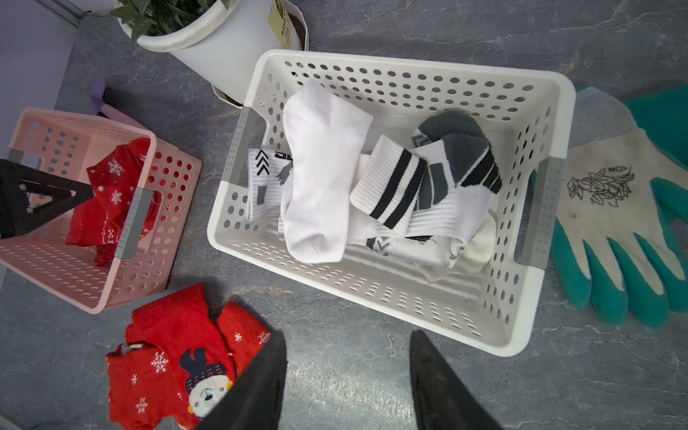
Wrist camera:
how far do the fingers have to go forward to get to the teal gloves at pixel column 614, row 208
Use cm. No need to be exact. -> approx. 13 centimeters
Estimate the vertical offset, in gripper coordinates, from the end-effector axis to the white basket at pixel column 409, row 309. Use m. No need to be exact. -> down: 0.07 meters
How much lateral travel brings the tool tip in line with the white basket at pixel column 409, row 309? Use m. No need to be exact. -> right: 0.05 meters
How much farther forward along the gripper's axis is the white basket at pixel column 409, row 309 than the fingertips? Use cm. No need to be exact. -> approx. 8 centimeters
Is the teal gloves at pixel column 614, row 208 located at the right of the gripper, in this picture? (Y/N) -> Y
